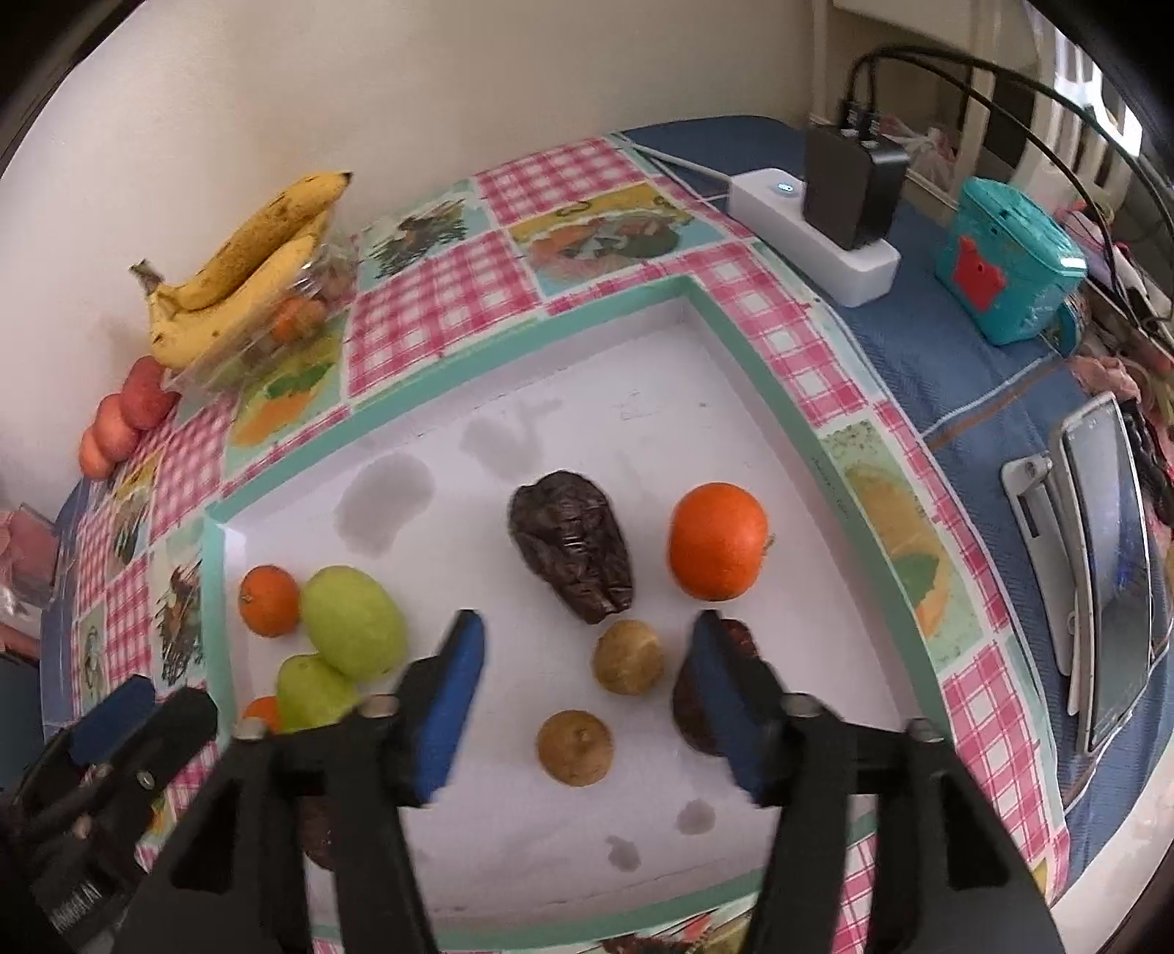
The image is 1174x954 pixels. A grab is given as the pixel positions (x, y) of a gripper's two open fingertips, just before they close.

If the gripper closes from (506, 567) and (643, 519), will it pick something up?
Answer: Yes

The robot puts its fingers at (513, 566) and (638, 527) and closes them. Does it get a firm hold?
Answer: Yes

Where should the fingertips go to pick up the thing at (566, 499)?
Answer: [[509, 576], [643, 520]]

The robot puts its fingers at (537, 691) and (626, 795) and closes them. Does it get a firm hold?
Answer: Yes

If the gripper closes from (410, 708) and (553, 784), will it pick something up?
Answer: No

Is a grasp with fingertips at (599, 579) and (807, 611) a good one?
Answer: No

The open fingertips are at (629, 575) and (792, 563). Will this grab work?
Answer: Yes

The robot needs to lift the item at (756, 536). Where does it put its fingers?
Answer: [[641, 532], [781, 581]]

